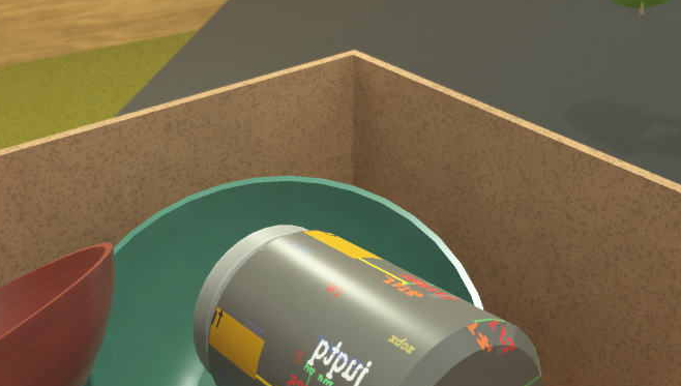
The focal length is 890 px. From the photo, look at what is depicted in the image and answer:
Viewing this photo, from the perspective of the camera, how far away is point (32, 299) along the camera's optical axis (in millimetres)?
388

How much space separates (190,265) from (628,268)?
200 mm

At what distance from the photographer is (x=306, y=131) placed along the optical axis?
50.9cm

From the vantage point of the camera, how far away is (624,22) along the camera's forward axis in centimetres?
108.4

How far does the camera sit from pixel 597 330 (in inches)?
16.54

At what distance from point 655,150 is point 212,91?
0.461 meters

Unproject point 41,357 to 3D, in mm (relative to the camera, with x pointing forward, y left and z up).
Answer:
(270, 90, -50)

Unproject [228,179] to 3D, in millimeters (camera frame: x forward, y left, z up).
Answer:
(487, 61, 7)

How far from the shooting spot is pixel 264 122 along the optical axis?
0.487 meters

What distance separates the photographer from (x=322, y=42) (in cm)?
104.1

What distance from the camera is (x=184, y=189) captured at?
472 mm

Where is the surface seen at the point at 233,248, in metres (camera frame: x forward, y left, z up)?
(0.365, 0.044, -0.023)

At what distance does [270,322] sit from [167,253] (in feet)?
0.363

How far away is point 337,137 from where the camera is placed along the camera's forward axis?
52.5cm

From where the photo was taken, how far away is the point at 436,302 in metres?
0.303
